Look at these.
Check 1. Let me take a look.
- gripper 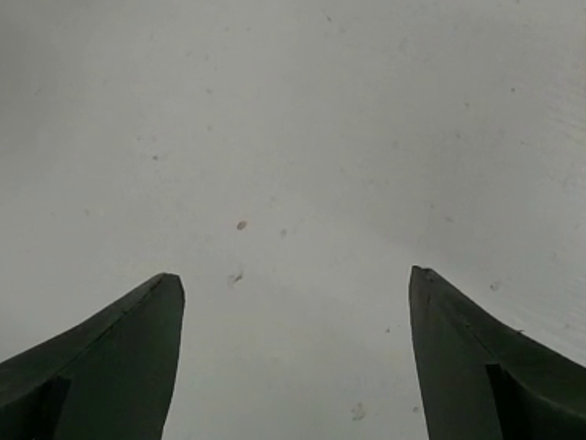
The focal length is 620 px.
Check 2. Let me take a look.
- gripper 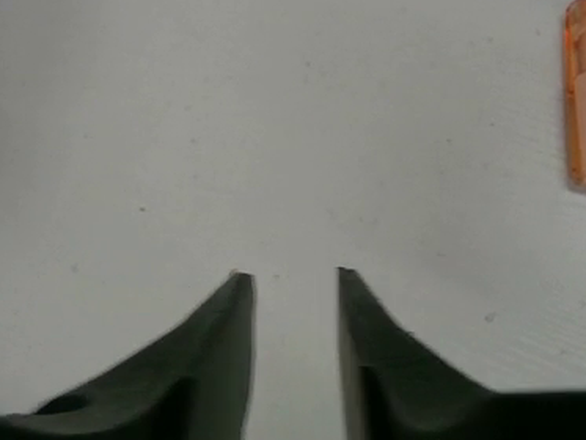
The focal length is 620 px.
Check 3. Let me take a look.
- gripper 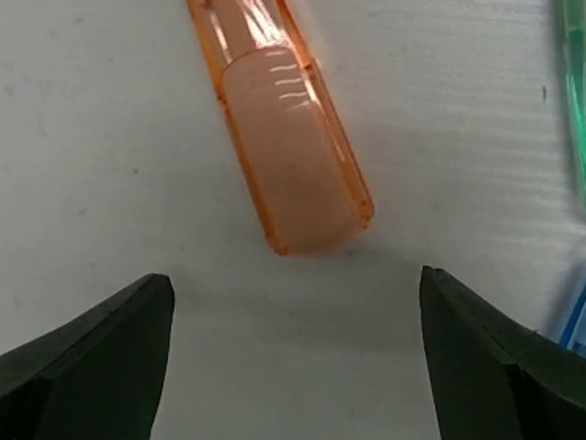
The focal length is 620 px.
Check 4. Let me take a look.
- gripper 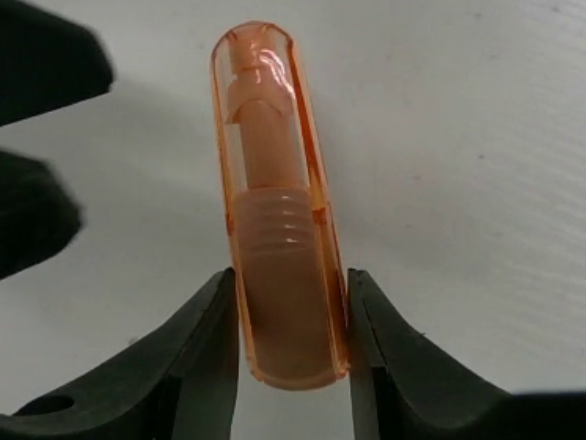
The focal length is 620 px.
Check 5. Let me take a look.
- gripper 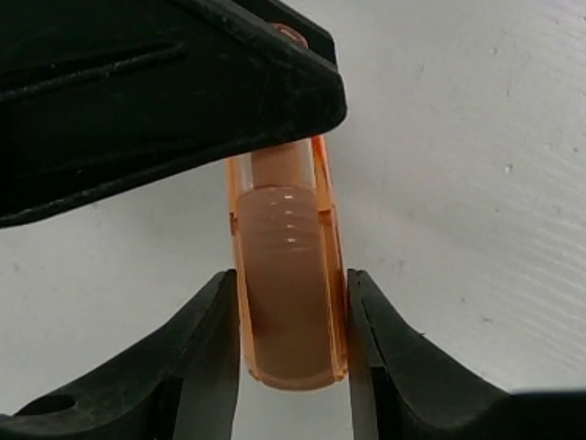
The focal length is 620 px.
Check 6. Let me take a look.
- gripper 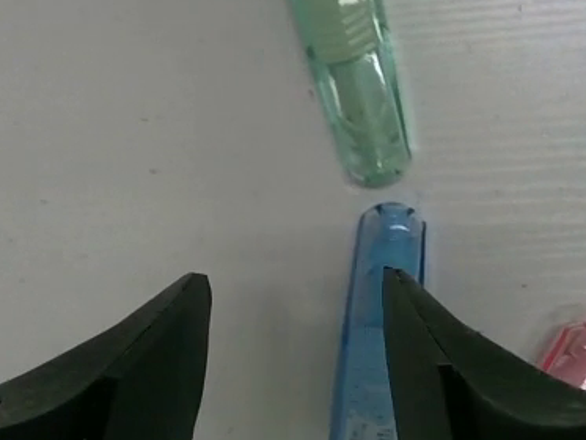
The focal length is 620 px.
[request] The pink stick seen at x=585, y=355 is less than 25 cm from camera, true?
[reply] Yep.
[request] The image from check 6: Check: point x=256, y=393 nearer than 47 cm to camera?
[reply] Yep.
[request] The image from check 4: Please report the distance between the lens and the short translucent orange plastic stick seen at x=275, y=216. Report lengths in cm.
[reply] 13.8 cm.
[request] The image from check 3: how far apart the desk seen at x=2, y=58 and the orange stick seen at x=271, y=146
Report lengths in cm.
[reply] 8.1 cm.
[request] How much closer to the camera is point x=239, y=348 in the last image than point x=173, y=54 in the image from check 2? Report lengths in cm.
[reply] 14.7 cm.
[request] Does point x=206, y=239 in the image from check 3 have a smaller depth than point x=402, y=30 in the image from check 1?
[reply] Yep.
